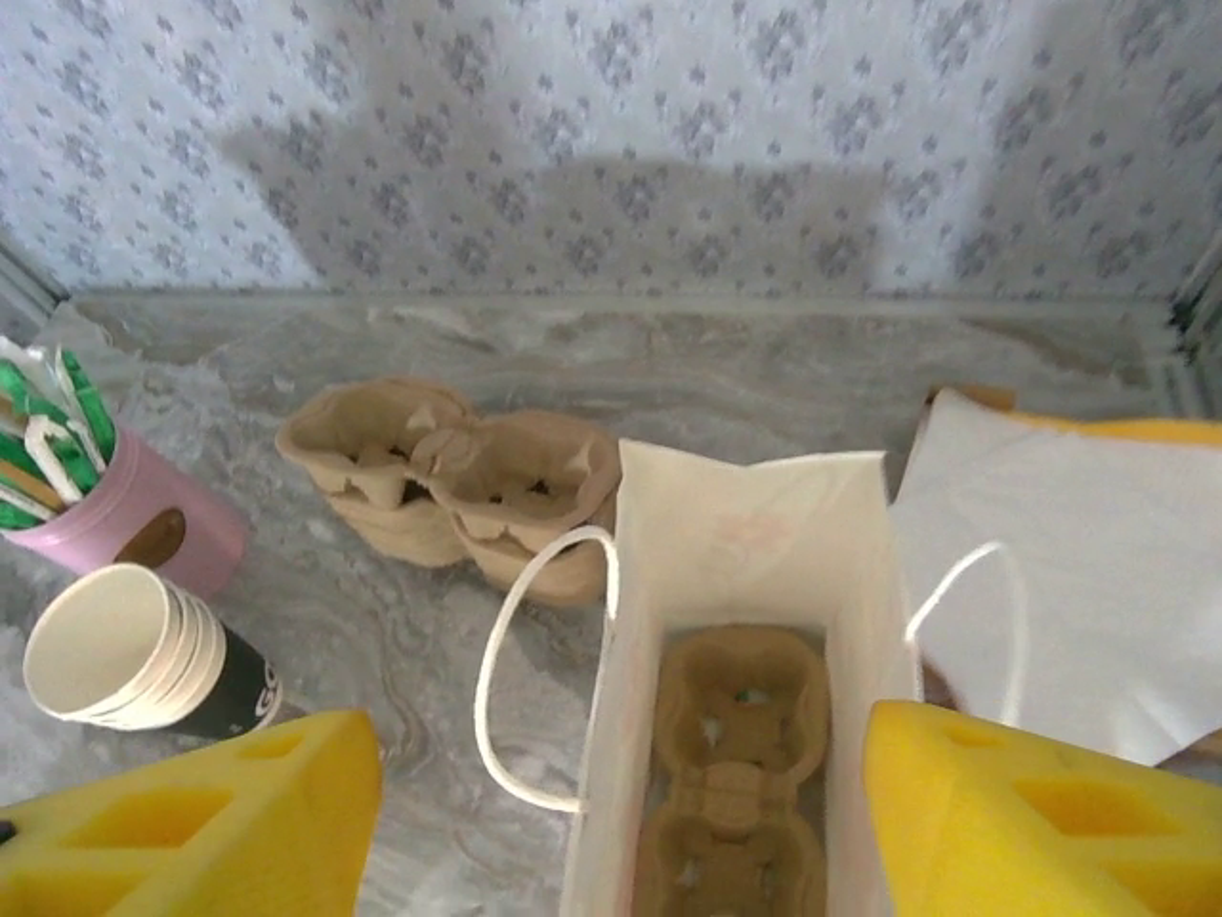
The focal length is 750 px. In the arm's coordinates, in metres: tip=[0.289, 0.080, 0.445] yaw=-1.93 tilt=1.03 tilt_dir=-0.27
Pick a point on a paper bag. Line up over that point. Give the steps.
Paper bag: pixel (745, 526)
Spot straight below the gripper: (725, 904)
Offset right in the image ≈ 0.029 m
Offset up in the image ≈ 0.144 m
Image right, in the arm's axes = (cos(yaw), sin(yaw)) = (cos(-1.93), sin(-1.93)) = (-0.352, -0.936)
Image up, in the arm's axes = (-sin(yaw), cos(yaw)) = (0.936, -0.352)
Move = offset right · image right + offset up · image up = 0.029 · (-0.352, -0.936) + 0.144 · (0.936, -0.352) = (0.125, -0.078) m
Goal = tip + move = (0.289, 0.080) + (0.125, -0.078) = (0.414, 0.002) m
Distance to move = √(0.125² + (-0.078)²) = 0.147 m
Lined up to begin with (within 0.02 m)? 0.147 ≥ 0.02, so no
